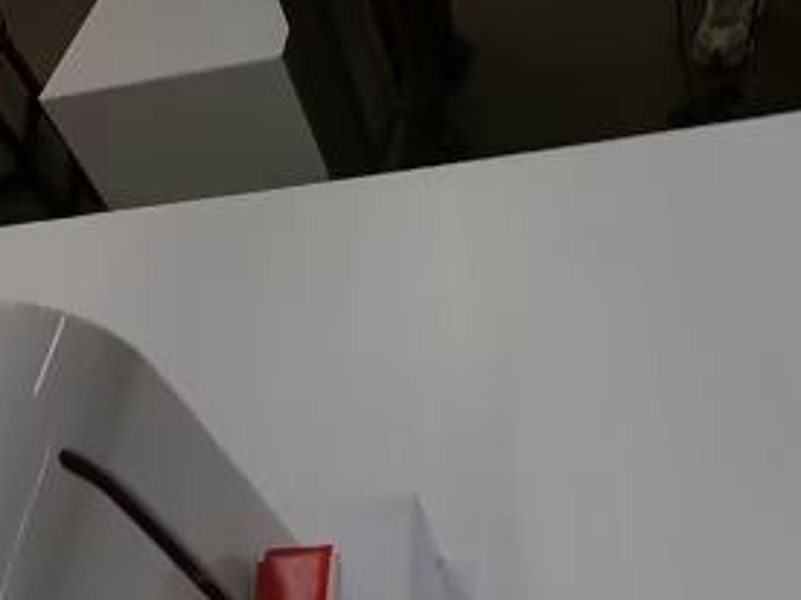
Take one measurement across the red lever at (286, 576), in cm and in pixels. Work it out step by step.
True size ≈ 2.1 cm
Edge pixels: (257, 576), (333, 576)
Apparent size = 333 - 257 = 76 px
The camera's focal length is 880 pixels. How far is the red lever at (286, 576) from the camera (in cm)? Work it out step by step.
Depth = focal length * true size / apparent size = 880 * 2.1 / 76 = 24.3 cm
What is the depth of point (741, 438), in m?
0.390
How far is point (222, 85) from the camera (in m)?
1.290
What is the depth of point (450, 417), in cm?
42.9
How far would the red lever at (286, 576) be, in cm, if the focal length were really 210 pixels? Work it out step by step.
Depth = focal length * true size / apparent size = 210 * 2.1 / 76 = 5.8 cm
